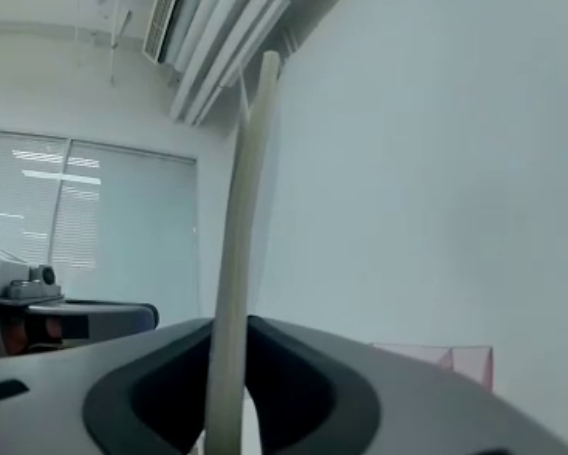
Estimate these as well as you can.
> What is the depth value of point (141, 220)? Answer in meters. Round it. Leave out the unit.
1.47
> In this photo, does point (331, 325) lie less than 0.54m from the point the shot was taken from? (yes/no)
no
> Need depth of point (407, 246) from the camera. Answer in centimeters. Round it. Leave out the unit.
79
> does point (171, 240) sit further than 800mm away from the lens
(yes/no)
yes
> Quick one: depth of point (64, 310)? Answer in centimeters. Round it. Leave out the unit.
12
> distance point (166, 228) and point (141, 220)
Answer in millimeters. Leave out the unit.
192
